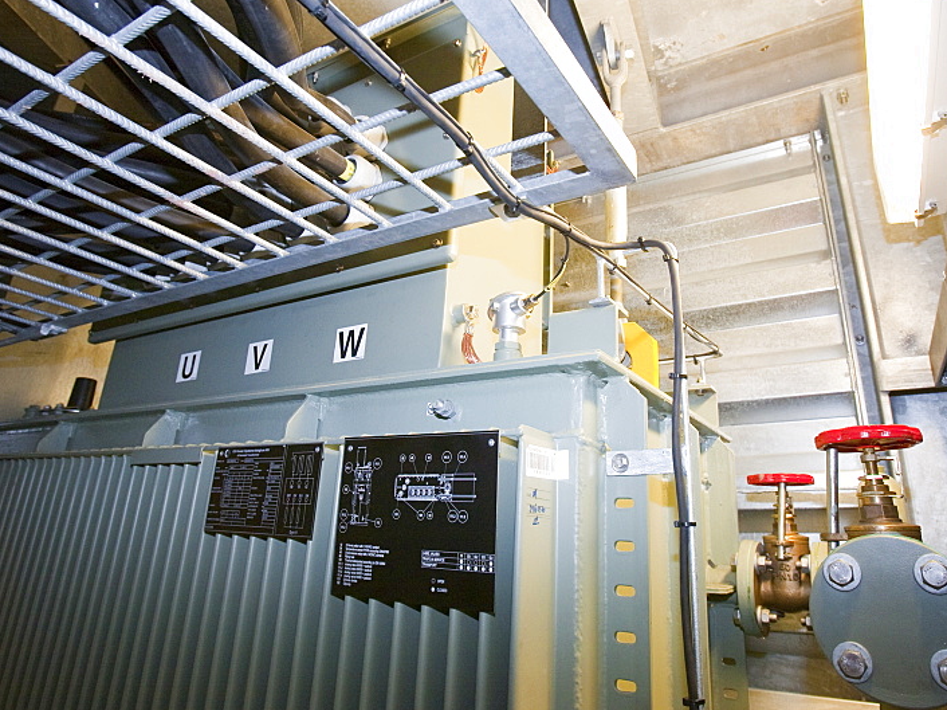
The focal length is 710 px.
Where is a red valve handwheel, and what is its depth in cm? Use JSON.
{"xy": [868, 438], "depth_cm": 118.6}
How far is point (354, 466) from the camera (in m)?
1.040
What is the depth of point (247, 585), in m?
1.097
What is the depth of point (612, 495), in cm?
104.4
